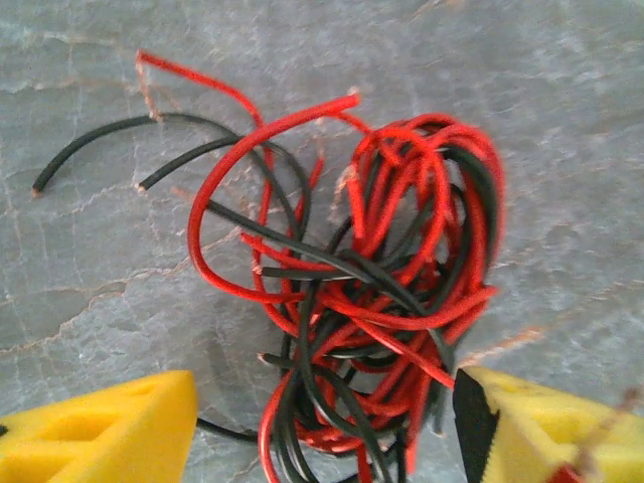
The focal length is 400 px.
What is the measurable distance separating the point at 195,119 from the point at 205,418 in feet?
0.371

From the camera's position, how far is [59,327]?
136 mm

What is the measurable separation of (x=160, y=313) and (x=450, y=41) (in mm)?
178

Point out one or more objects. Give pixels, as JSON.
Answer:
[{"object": "cables", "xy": [372, 272]}]

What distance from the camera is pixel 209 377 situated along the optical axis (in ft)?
0.469

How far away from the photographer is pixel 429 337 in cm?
11.6

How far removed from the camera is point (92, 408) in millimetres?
73

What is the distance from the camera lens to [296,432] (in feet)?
0.391

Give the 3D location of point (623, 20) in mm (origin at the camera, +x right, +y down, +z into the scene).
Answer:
(168, -121, 215)

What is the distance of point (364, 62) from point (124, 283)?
0.137 metres

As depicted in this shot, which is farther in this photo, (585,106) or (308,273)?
(585,106)

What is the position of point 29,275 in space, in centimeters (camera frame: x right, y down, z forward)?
(-10.0, 1.1, 13.6)

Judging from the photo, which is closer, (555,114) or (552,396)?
(552,396)

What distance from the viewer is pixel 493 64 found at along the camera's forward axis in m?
0.193

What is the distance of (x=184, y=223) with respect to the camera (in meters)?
0.150

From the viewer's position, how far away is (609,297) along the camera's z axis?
184mm

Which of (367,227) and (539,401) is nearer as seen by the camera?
(539,401)

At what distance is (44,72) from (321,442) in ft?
0.543
